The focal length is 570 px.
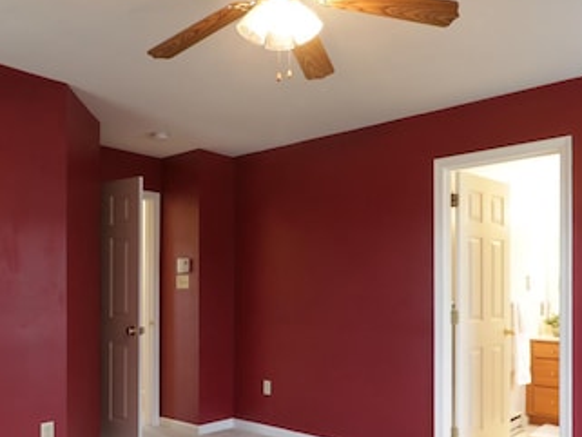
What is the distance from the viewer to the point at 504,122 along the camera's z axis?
3.61 m

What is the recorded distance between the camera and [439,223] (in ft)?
12.6

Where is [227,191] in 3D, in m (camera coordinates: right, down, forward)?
(-0.58, -0.23, 5.18)

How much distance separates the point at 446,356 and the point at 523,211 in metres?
2.41

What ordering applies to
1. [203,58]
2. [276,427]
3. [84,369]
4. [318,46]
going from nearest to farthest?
[318,46] < [203,58] < [84,369] < [276,427]

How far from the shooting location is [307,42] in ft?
6.98

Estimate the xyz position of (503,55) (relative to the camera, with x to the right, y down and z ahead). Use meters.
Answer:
(1.07, -0.81, 3.01)

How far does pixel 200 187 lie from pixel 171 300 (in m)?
1.04

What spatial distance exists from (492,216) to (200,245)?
2.37m

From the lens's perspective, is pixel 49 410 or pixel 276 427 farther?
pixel 276 427

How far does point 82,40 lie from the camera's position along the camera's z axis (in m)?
2.79

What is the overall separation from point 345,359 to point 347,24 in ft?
8.33

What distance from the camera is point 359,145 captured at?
4337mm

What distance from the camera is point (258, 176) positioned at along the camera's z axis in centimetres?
505

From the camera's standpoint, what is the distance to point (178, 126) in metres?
4.20

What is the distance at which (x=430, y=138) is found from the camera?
155 inches

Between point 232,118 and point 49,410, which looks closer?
point 49,410

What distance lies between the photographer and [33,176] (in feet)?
10.5

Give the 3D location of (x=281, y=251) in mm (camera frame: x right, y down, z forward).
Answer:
(-82, 287, 4812)

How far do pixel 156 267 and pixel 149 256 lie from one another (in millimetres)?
119

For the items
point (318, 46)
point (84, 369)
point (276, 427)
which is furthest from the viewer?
point (276, 427)

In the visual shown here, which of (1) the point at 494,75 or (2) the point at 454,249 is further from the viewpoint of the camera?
(2) the point at 454,249

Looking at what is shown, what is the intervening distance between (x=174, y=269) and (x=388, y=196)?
6.78 feet
